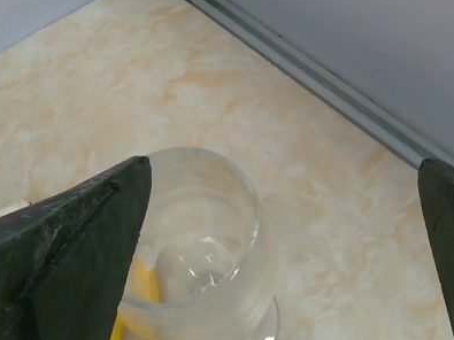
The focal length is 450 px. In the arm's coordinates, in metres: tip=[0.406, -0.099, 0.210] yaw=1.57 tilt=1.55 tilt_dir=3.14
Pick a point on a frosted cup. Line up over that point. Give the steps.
Frosted cup: pixel (206, 242)
Where the gripper would land: (294, 319)
Gap right in the picture ≈ -0.061 m
Gap up in the picture ≈ 0.047 m
Picture right, in the arm's axes = (cos(yaw), sin(yaw)) = (cos(1.57), sin(1.57)) = (0.001, 1.000)
Picture up, in the arm's axes = (-sin(yaw), cos(yaw)) = (-1.000, 0.001)
Move = gap right × picture right + gap up × picture up = -0.061 × (0.001, 1.000) + 0.047 × (-1.000, 0.001) = (-0.047, -0.061) m
New position = tip + move = (0.406, -0.099) + (-0.047, -0.061) = (0.359, -0.160) m
Distance to move = √((-0.047)² + (-0.061)²) = 0.077 m
Lined up to begin with (within 0.02 m)? 0.077 ≥ 0.02, so no
